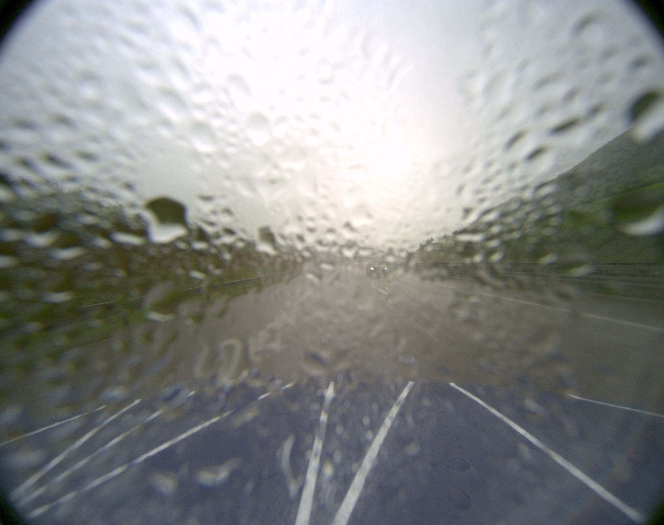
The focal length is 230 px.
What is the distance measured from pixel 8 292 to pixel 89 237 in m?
7.15

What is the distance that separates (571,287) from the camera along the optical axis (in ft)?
33.8

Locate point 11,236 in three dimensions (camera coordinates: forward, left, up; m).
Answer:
(9.93, 13.69, 1.20)

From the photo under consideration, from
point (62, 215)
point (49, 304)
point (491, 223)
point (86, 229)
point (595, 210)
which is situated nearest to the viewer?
point (49, 304)

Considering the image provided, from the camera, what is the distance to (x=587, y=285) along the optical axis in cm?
956

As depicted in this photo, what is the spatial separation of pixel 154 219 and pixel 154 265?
7.26 m

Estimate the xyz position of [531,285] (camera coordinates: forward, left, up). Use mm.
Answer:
(12416, -10547, -1107)

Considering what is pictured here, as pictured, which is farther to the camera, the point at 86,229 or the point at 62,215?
the point at 86,229

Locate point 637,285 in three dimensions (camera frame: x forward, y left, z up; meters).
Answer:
(8.01, -10.45, -0.70)

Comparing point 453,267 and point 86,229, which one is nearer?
point 86,229

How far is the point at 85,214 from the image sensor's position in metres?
12.4

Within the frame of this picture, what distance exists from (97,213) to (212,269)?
26.9 ft

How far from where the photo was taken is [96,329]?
7.46 metres

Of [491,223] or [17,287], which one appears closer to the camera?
[17,287]

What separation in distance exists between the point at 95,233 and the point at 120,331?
11078 millimetres

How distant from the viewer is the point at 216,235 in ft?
79.6

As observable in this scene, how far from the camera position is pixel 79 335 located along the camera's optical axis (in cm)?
677

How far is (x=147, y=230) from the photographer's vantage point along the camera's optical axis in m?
18.3

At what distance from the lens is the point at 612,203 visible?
3046 centimetres

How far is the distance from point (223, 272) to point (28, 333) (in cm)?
1700

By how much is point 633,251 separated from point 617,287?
29842 mm

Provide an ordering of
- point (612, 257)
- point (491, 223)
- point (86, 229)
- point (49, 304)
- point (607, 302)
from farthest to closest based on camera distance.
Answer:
point (491, 223)
point (612, 257)
point (86, 229)
point (607, 302)
point (49, 304)

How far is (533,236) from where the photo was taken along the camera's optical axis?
43.0 metres
